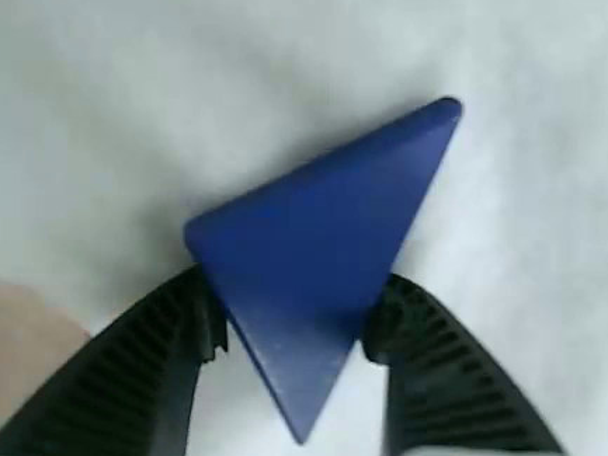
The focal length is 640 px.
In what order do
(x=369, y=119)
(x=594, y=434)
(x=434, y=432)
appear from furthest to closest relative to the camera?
(x=594, y=434)
(x=369, y=119)
(x=434, y=432)

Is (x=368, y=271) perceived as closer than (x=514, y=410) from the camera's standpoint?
No

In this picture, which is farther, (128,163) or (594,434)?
(594,434)

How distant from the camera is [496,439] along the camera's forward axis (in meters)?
0.09

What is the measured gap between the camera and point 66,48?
9.7 centimetres

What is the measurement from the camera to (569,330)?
14.6 centimetres

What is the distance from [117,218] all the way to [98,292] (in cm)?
1.8

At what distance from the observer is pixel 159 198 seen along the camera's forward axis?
4.51 inches

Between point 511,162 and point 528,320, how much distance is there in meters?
0.04

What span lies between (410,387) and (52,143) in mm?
70

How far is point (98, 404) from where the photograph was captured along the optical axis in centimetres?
9.2

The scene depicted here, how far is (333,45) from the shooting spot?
4.10 inches

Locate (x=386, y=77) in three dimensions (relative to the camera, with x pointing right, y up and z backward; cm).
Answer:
(1.4, 2.6, -10.9)

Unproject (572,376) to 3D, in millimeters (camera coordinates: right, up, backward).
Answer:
(61, -34, -154)

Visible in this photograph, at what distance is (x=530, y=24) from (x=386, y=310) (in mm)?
55

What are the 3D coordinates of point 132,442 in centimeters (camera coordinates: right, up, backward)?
(-2.3, -2.9, -8.8)

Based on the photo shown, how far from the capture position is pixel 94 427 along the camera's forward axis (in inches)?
3.50

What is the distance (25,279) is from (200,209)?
0.04 m

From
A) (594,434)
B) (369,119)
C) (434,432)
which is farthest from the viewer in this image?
(594,434)

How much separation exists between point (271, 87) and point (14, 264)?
0.06 metres

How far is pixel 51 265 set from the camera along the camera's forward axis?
11.9 centimetres

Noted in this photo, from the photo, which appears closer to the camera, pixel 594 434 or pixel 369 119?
pixel 369 119

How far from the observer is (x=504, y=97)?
115mm
